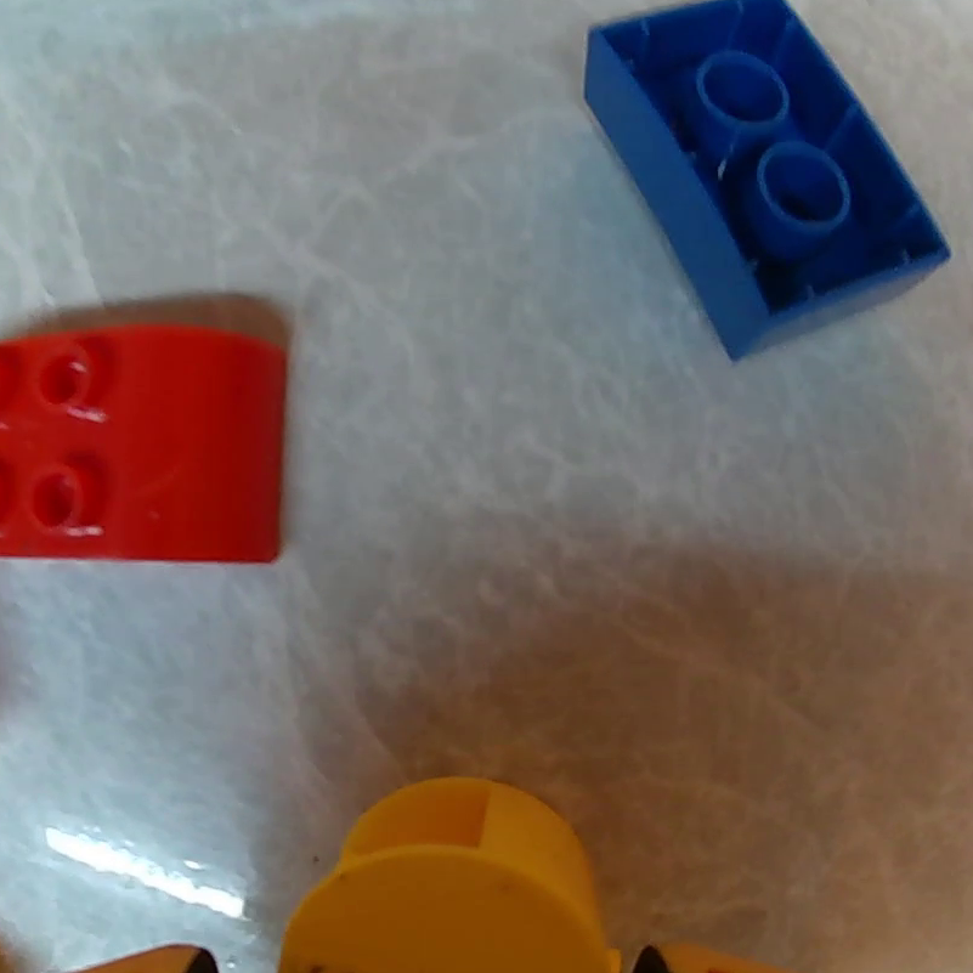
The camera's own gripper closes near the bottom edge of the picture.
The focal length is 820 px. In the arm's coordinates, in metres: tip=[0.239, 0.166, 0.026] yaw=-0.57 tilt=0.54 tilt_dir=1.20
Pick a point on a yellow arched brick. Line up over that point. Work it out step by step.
Yellow arched brick: pixel (435, 923)
Going straight down, the gripper lands at: (424, 962)
Gap right in the image ≈ 0.002 m
Gap up in the image ≈ 0.010 m
Image right, in the arm's axes = (cos(yaw), sin(yaw)) = (cos(-0.57), sin(-0.57)) = (0.842, -0.540)
Image up, in the arm's axes = (-sin(yaw), cos(yaw)) = (0.540, 0.842)
Move = gap right * image right + gap up * image up = 0.002 * (0.842, -0.540) + 0.010 * (0.540, 0.842) = (0.007, 0.007) m
Target = tip + move = (0.239, 0.166) + (0.007, 0.007) = (0.246, 0.173) m
Distance to move = sqrt(0.007^2 + 0.007^2) = 0.010 m
Lined up before moving (within 0.02 m)? 0.010 < 0.02, so yes
